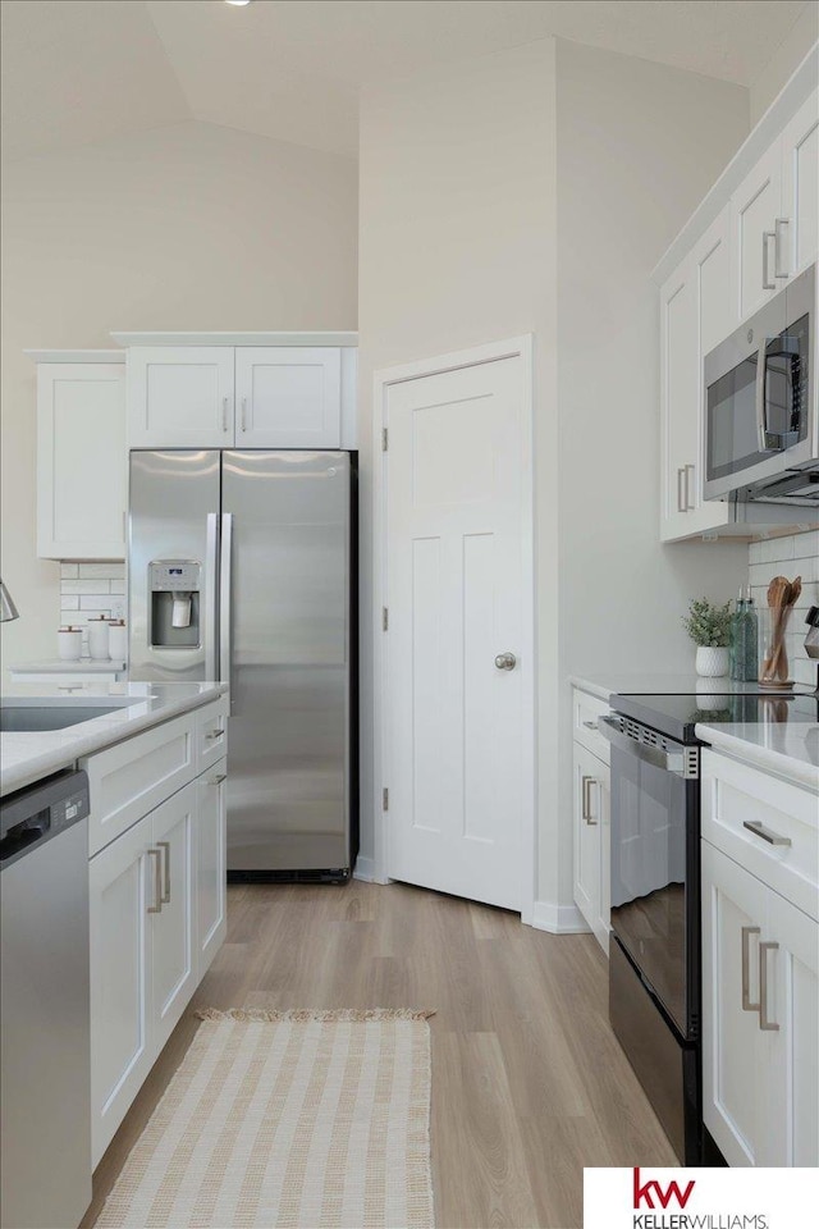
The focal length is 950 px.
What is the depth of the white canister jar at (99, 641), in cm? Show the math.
Edges: (99, 617), (99, 661)
Real size: about 21.5 cm
Size in pixels = 661 - 617 = 44 px
Depth = focal length * real size / size in pixels = 950 * 21.5 / 44 = 464.2 cm
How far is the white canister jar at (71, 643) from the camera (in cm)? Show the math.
Edges: (69, 625), (69, 661)
Real size: about 16.9 cm
Size in pixels = 661 - 625 = 36 px
Depth = focal length * real size / size in pixels = 950 * 16.9 / 36 = 446.0 cm
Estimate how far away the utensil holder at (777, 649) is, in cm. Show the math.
Edges: (774, 613), (775, 689)
Real size: about 22.8 cm
Size in pixels = sqrt((775 - 774)^2 + (689 - 613)^2) = 76 px
Depth = focal length * real size / size in pixels = 950 * 22.8 / 76 = 285.0 cm
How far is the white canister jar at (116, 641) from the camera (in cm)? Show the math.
Edges: (118, 618), (117, 662)
Real size: about 20.4 cm
Size in pixels = sqrt((118 - 117)^2 + (662 - 618)^2) = 44 px
Depth = focal length * real size / size in pixels = 950 * 20.4 / 44 = 440.5 cm
